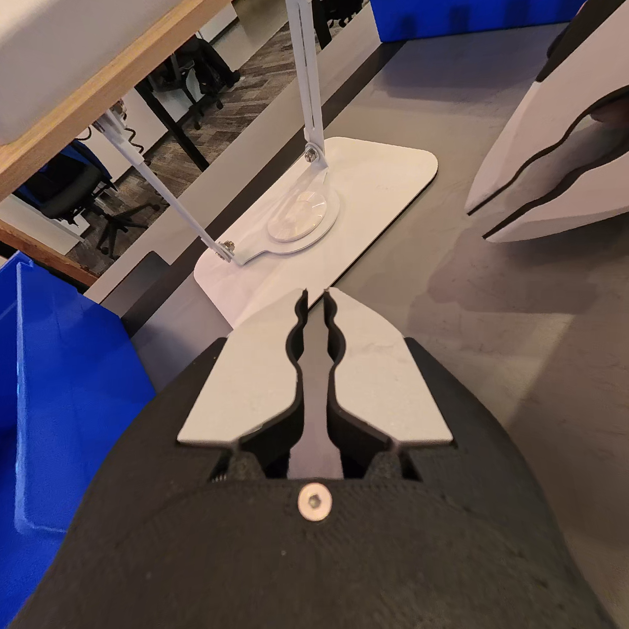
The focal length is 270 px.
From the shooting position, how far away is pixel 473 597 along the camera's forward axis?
39 millimetres

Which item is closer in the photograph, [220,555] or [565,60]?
[220,555]

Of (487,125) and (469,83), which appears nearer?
(487,125)

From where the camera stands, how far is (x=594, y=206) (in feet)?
0.378

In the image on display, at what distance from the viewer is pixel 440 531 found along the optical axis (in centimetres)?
4.5

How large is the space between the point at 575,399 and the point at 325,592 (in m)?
0.142

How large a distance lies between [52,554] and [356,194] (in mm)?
367

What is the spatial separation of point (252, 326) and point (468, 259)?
0.150m

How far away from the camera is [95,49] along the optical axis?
10.3cm

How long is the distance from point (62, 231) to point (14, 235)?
4.862 feet

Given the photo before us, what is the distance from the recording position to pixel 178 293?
0.298 metres

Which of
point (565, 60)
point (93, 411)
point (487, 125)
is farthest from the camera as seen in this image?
point (487, 125)

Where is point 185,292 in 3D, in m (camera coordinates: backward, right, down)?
(-0.293, -0.139, -0.025)

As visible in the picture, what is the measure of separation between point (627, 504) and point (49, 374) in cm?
26.7

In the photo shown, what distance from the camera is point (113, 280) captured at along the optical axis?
14.93 inches

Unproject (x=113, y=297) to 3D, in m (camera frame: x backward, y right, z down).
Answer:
(-0.355, -0.261, -0.023)

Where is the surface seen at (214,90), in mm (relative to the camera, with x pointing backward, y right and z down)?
(-3407, -1258, -2829)

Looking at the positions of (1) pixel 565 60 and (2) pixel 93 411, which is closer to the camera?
(1) pixel 565 60

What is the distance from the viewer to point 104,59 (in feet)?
0.351

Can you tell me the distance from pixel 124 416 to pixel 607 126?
36.8cm

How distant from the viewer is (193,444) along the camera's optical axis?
2.47 inches

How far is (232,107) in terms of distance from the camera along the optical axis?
3200mm

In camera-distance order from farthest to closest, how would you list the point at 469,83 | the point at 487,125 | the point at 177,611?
the point at 469,83 > the point at 487,125 > the point at 177,611
